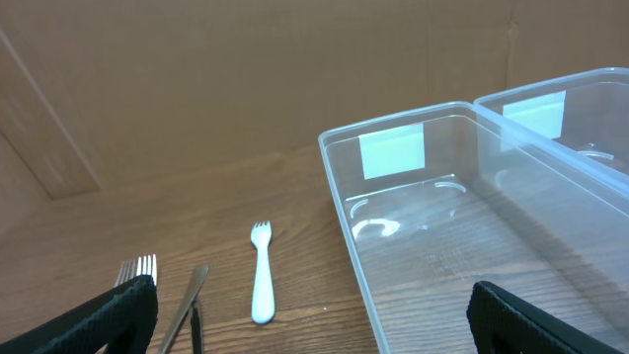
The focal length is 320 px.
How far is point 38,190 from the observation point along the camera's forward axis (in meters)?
0.623

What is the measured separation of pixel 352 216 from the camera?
15.67 inches

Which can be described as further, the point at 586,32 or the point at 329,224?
the point at 586,32

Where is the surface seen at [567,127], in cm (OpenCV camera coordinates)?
(32.7, -6.4, 41.0)

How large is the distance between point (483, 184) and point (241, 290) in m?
0.315

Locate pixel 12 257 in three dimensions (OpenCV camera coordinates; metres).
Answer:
(-0.457, 0.122, 0.480)

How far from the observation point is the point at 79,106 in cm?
55.6

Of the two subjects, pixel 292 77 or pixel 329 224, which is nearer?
pixel 329 224

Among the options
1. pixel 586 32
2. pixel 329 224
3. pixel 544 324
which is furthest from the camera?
pixel 586 32

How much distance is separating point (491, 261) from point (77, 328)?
0.319 meters

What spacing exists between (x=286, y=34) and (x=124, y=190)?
42.2 centimetres

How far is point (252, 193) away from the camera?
1.644ft

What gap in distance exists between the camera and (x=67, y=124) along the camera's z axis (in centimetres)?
57.0

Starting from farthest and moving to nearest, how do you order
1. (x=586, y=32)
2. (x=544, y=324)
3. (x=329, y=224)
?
(x=586, y=32), (x=329, y=224), (x=544, y=324)

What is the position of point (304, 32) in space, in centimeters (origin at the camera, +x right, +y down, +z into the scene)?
(-1.6, -23.7, 52.6)

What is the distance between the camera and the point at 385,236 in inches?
13.98

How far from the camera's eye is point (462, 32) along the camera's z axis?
544mm

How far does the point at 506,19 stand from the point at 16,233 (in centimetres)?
91.4

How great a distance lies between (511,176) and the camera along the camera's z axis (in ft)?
1.123

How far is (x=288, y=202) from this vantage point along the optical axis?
1.506 feet

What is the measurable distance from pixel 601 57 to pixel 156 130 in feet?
2.707

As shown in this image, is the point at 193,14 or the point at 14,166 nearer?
the point at 193,14

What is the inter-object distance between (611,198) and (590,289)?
88 millimetres
